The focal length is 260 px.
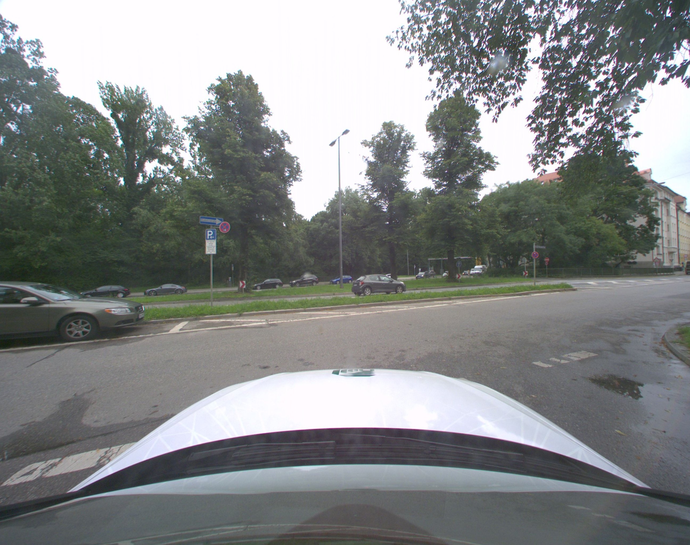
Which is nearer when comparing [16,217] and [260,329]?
[260,329]

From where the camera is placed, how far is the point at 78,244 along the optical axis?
3428cm

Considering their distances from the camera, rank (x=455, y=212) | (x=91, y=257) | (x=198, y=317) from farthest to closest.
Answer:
(x=91, y=257) → (x=455, y=212) → (x=198, y=317)

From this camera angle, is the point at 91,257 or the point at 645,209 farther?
the point at 645,209

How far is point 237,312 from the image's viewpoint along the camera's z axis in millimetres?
9511

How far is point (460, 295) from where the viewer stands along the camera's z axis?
13.5 meters

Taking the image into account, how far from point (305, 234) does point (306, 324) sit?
44797mm

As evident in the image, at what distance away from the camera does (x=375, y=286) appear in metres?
17.7

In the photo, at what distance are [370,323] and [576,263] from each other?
1965 inches

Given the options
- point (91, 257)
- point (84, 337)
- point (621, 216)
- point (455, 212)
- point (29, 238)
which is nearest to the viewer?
point (84, 337)

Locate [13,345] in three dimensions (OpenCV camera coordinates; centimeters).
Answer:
(-767, 168, 588)

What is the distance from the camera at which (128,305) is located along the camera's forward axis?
22.6ft

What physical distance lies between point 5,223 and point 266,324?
142 ft

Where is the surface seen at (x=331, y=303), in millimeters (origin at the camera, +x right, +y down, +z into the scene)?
(-779, 1384, 10995)

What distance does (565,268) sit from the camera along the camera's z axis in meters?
34.6

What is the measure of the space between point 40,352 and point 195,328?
9.38 feet

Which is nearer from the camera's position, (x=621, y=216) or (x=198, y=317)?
(x=198, y=317)

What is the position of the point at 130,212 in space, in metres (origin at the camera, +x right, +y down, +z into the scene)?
(-32.58, -8.62, 38.31)

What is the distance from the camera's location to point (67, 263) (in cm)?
3081

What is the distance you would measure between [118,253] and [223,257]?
1330 centimetres

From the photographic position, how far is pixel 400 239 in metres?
26.5

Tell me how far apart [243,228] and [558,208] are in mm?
40445

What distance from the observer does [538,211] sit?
3367 centimetres
